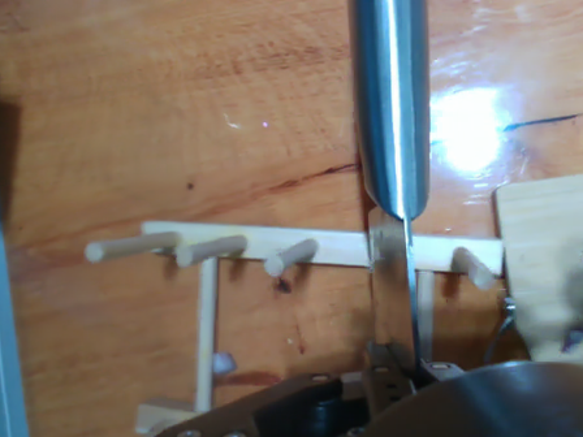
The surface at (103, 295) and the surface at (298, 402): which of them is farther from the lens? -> Out of the surface at (103, 295) and the surface at (298, 402), the one further from the camera is the surface at (103, 295).
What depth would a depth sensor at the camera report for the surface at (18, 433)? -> The camera sees the surface at (18, 433) at a depth of 40.9 centimetres.
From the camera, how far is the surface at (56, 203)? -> The camera is separated from the surface at (56, 203) by 40.1 centimetres.
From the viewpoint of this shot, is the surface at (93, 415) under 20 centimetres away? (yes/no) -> No.
